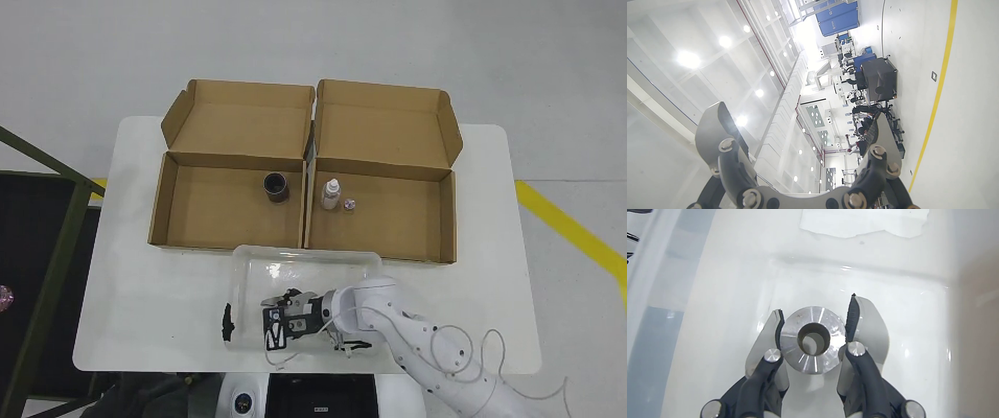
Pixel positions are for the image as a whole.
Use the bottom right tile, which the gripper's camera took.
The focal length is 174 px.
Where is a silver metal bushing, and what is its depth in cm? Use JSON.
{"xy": [798, 350], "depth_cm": 9.7}
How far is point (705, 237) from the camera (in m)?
0.081
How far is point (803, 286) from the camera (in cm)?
15.8
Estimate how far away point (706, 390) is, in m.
0.119
